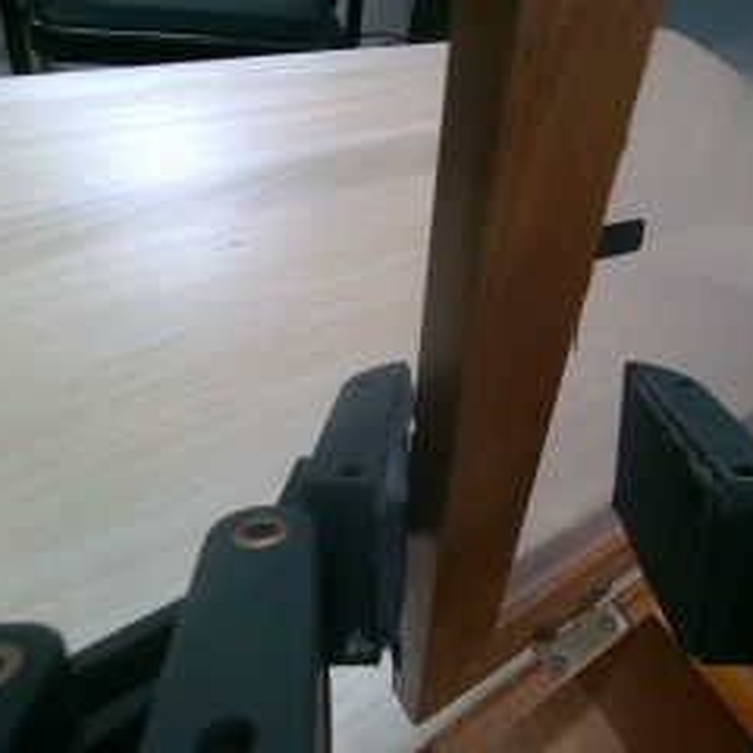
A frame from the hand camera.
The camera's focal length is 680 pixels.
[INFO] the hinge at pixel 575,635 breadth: 0.011 m
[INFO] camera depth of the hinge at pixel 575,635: 0.152 m
